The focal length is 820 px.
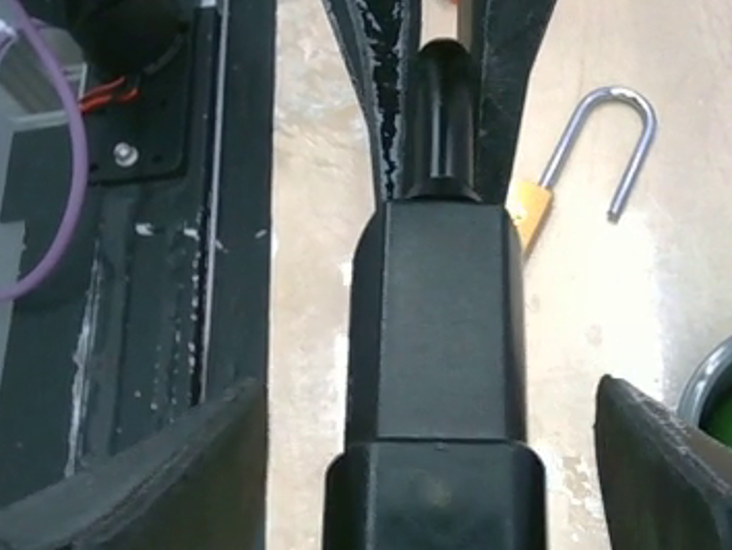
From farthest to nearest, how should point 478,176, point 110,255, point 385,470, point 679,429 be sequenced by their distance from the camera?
point 110,255 → point 478,176 → point 679,429 → point 385,470

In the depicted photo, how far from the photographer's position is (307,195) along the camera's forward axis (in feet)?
1.568

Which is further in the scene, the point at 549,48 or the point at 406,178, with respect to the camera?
the point at 549,48

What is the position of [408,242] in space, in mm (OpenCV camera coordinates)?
(5, -4, 99)

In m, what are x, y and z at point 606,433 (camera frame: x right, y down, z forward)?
(0.042, 0.027, 0.136)

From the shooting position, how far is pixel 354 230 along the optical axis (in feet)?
1.514

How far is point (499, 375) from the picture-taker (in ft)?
0.300

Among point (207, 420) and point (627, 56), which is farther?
point (627, 56)

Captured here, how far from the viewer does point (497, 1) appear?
0.395ft

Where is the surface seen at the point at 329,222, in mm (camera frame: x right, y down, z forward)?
(-20, -30, 467)

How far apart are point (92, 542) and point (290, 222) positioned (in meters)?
0.400

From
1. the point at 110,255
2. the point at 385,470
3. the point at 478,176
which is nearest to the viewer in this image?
the point at 385,470

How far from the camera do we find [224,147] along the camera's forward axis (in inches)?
19.93

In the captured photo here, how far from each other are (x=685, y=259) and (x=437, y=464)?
0.362 meters

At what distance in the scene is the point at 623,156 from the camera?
1.453 feet

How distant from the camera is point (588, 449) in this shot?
1.255ft

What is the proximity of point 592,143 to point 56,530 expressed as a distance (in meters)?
0.414

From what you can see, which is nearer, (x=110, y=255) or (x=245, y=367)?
(x=245, y=367)

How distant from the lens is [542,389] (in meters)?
0.399

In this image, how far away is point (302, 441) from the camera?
417 millimetres

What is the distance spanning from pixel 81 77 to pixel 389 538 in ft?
1.669

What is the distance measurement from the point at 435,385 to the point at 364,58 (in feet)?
0.197

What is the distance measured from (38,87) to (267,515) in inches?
12.67
